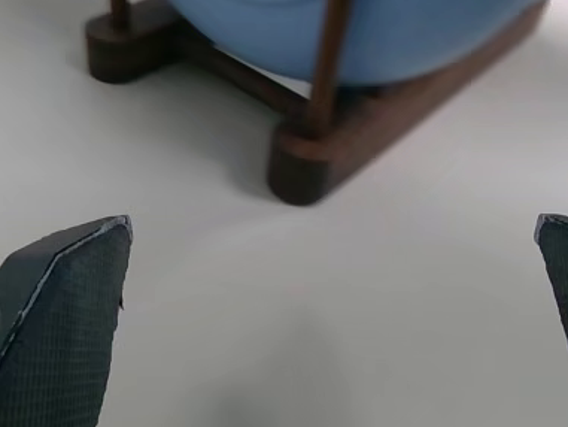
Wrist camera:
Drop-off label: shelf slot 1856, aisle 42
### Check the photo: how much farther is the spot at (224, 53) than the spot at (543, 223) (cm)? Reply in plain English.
Estimated 12.5 cm.

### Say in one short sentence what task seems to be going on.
A gripper seems to be approaching a blue item held in a dark wooden rack.

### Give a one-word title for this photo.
Gripper

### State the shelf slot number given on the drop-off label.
The shelf slot number is 1856.

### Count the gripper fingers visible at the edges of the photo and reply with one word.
Two

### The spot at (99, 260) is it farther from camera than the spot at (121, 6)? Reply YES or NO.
NO.

